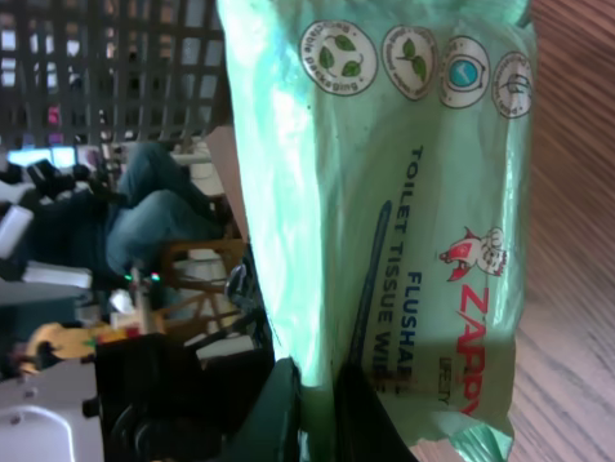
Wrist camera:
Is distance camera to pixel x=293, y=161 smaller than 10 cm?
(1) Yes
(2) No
(1) Yes

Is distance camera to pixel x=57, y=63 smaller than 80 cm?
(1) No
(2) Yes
(2) Yes

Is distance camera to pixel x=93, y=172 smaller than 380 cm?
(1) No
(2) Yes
(2) Yes

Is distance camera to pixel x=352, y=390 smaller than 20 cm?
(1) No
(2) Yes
(2) Yes

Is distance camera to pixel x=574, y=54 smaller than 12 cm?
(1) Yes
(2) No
(2) No

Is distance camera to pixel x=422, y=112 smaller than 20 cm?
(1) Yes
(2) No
(1) Yes

